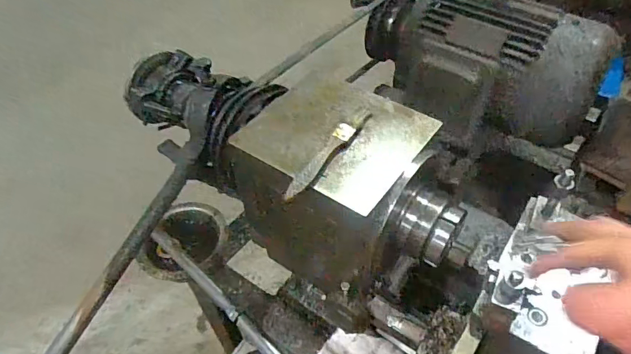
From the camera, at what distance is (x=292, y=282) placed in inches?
26.00

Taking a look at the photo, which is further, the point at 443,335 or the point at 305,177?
the point at 443,335

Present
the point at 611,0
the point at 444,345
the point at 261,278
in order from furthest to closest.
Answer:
1. the point at 261,278
2. the point at 611,0
3. the point at 444,345

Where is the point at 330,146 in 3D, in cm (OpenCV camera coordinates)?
(1.6, -3.1, 45.0)

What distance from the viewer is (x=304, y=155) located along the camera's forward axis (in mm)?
444

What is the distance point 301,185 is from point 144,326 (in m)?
1.269

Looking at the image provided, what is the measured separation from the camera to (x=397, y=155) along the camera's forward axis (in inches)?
17.44

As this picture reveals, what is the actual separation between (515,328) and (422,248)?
0.378 feet

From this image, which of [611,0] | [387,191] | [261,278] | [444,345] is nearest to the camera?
[387,191]

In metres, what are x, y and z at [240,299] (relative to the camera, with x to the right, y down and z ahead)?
(-0.115, 0.188, 0.689)

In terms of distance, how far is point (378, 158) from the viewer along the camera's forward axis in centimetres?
44.2

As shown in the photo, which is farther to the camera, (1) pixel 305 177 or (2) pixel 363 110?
(2) pixel 363 110

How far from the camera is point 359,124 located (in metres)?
0.464

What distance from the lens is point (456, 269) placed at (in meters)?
0.560

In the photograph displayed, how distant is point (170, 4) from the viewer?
3.774ft

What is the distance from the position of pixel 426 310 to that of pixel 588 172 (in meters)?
0.294

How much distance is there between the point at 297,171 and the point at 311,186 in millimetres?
25

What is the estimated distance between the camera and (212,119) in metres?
0.539

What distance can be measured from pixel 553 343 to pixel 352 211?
0.227m

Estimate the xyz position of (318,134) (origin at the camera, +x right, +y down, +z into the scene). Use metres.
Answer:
(0.004, -0.044, 0.464)

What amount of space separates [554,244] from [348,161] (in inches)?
7.93

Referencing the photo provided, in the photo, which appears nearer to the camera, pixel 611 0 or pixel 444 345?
pixel 444 345

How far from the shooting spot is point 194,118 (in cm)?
55.6
